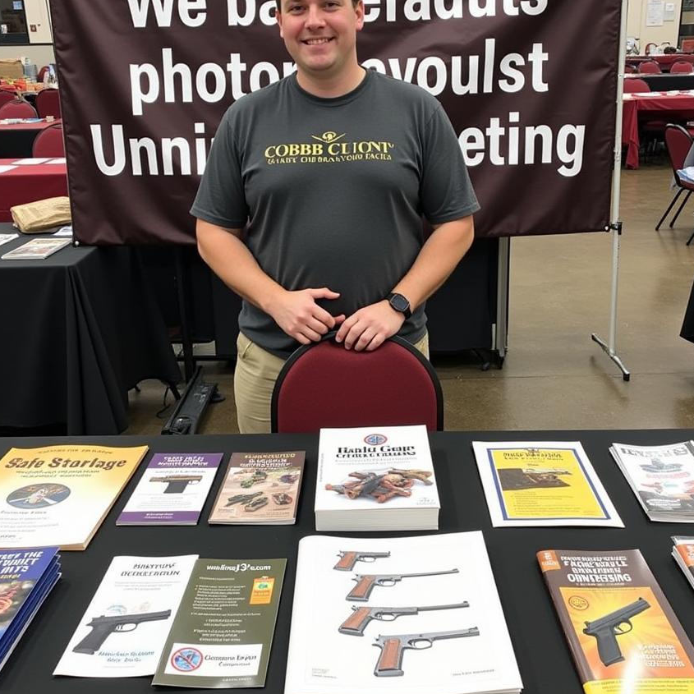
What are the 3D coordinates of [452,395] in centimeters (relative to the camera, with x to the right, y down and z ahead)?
(47, 21, 336)

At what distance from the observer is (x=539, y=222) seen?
125 inches

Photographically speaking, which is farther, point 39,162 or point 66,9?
point 39,162

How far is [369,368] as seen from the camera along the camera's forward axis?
1629mm

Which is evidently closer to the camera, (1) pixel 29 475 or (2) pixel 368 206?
(1) pixel 29 475

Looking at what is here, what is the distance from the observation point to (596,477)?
126 cm

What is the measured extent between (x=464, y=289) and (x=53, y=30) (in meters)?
2.02

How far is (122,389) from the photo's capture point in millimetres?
3062

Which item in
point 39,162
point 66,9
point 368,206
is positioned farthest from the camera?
point 39,162

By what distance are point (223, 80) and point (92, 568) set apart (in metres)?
2.34

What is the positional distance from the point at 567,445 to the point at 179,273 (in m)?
2.36

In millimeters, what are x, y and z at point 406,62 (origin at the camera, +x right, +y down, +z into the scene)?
(235, -1130, 2996)

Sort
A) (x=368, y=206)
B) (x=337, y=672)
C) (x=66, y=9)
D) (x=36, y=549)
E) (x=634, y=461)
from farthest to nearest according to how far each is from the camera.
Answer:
(x=66, y=9) → (x=368, y=206) → (x=634, y=461) → (x=36, y=549) → (x=337, y=672)

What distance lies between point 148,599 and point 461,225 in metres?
1.11

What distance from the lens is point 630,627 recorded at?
91 centimetres

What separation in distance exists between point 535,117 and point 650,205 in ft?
13.8

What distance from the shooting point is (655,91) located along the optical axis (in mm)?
9198

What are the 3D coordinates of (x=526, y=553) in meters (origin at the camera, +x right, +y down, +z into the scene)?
(0.26, 0.29, 1.08)

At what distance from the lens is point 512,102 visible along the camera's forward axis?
9.94 ft

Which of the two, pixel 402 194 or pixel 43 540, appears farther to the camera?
pixel 402 194

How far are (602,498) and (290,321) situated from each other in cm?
75

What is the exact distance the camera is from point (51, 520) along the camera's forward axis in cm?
119

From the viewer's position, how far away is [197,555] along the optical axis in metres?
1.09
